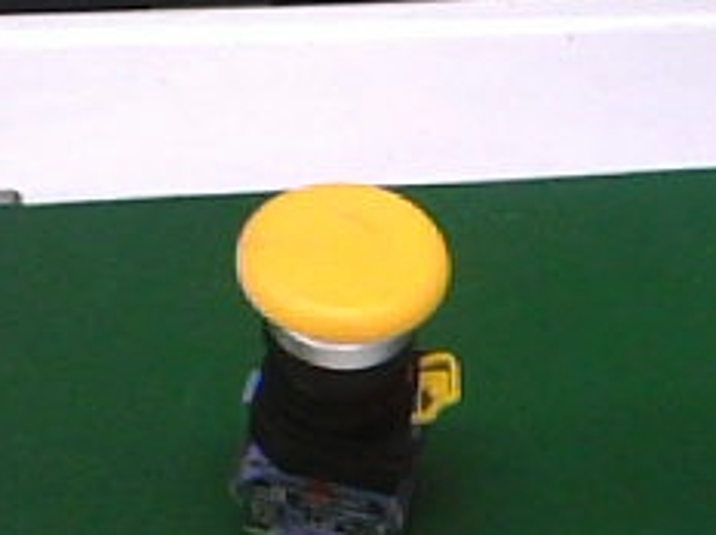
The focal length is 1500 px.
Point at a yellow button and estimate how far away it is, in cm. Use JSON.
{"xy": [339, 265], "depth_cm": 26.1}
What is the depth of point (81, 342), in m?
0.345
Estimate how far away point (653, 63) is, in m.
0.540
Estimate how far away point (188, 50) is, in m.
0.524
